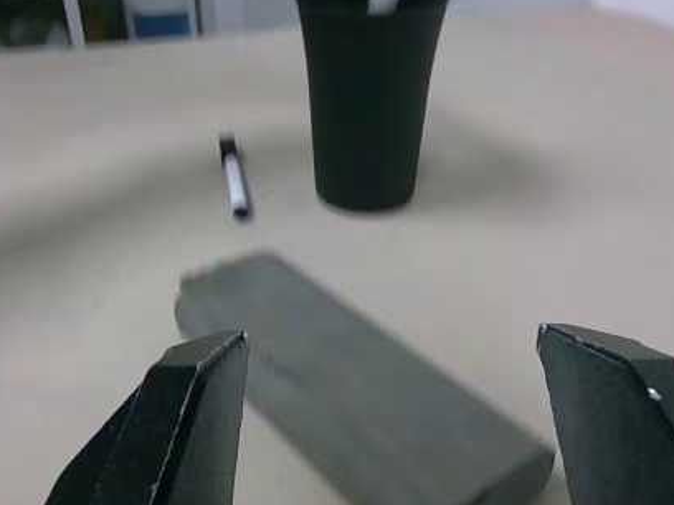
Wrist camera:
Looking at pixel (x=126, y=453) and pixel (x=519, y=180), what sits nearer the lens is pixel (x=126, y=453).
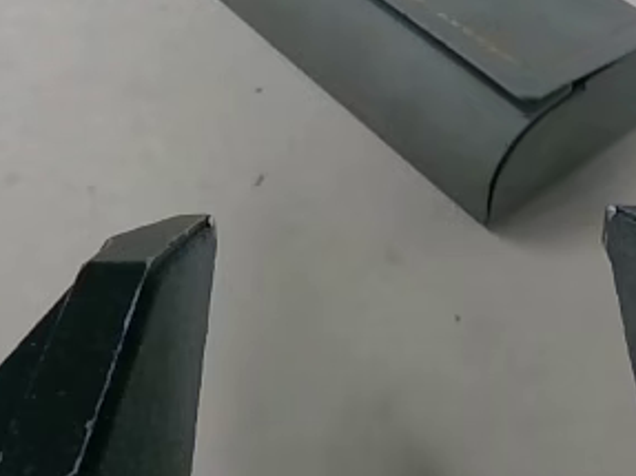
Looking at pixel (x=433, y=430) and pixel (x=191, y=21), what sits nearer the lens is pixel (x=433, y=430).
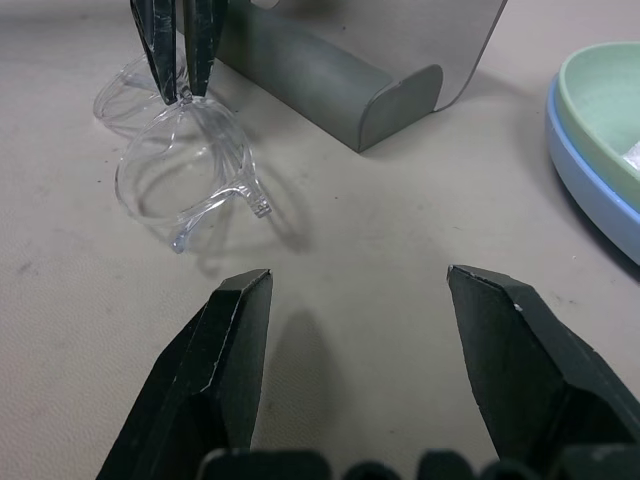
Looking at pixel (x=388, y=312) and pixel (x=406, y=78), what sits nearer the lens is pixel (x=388, y=312).
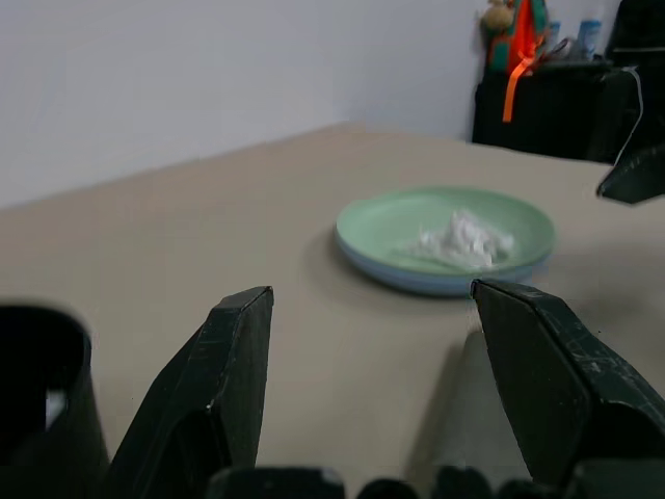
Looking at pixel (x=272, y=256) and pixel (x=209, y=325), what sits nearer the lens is pixel (x=209, y=325).
